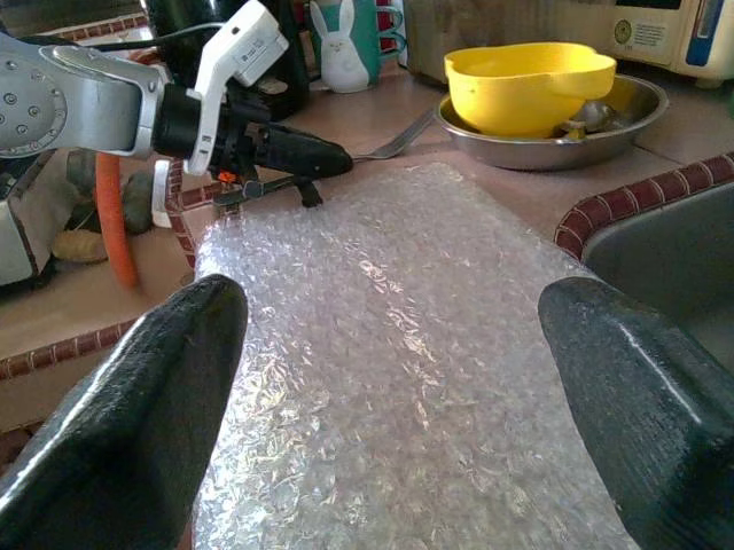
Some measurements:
camera proximity pixel (649, 422) vs pixel (367, 199)	Pixel (649, 422).
pixel (546, 262) depth estimate	21.4 cm.
depth at pixel (92, 57)	27.9 cm.
range to pixel (51, 242)	51.4 cm.
pixel (68, 46) depth (from camera)	28.0 cm.
depth of pixel (301, 419)	16.4 cm.
d(pixel (301, 419), pixel (649, 422))	12.4 cm.
pixel (68, 46)–pixel (546, 262) distance	30.6 cm.
